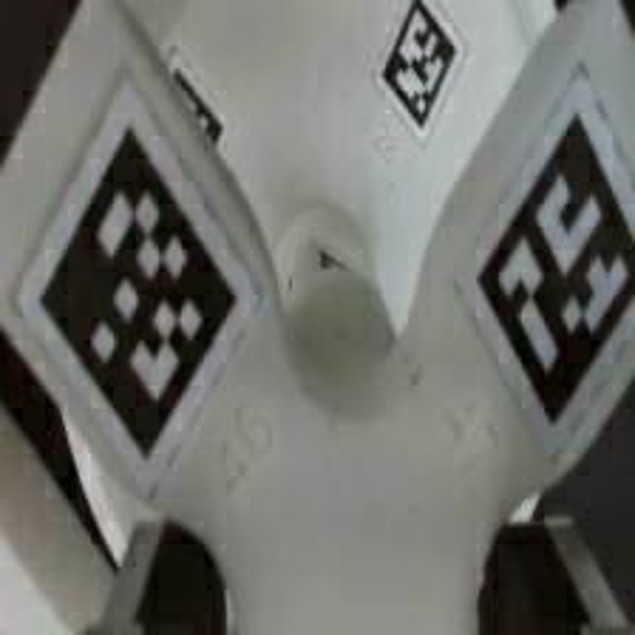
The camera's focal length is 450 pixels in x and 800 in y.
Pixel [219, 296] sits 2.2 inches from the camera.
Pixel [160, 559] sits 2.6 inches from the camera.
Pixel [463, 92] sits 6.7 inches from the camera.
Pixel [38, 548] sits 6.8 inches from the camera.
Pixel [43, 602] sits 6.8 inches from the camera.
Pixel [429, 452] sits 2.4 inches from the camera.
